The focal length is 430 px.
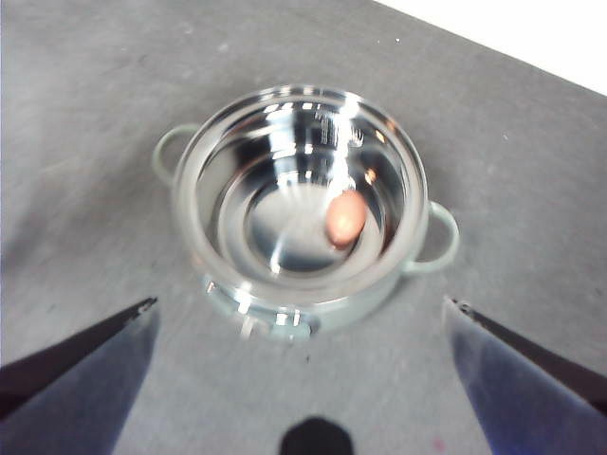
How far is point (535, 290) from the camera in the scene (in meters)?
0.495

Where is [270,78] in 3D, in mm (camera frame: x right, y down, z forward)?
(-58, -212, 612)

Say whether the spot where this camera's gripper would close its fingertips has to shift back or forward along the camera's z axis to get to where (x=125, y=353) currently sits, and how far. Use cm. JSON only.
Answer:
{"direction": "back", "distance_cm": 2.7}

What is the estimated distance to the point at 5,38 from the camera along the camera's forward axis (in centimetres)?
64.7

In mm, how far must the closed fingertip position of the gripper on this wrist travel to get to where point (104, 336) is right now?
59

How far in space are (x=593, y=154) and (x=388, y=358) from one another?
38.2 centimetres

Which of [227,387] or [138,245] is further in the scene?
[138,245]

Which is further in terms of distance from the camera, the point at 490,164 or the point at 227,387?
the point at 490,164

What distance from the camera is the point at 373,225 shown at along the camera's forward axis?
46.7 cm

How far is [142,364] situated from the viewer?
0.381 ft

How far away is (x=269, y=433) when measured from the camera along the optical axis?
443 mm

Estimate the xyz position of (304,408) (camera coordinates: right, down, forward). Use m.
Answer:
(-0.006, 0.192, 0.451)

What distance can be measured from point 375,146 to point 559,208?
27.4cm

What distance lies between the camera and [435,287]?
19.60 inches

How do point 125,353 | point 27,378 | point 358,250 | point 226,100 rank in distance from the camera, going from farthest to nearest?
point 226,100 → point 358,250 → point 125,353 → point 27,378

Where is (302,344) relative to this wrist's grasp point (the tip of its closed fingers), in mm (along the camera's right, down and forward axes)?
(-10, 106, 342)

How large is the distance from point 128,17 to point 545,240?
67.0 centimetres

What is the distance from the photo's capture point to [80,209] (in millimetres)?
541

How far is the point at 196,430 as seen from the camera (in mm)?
445

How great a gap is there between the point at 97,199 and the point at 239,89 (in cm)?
24.1

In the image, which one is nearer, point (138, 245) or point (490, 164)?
point (138, 245)

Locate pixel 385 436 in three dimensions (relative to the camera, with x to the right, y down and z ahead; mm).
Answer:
(76, 216, 441)

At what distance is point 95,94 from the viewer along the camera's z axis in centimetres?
60.5

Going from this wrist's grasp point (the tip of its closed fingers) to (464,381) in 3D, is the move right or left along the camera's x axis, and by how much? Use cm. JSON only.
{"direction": "right", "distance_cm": 4.3}

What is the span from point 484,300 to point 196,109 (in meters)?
0.446

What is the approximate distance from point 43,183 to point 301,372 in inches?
16.03

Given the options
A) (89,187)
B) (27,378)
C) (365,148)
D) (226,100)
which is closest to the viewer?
(27,378)
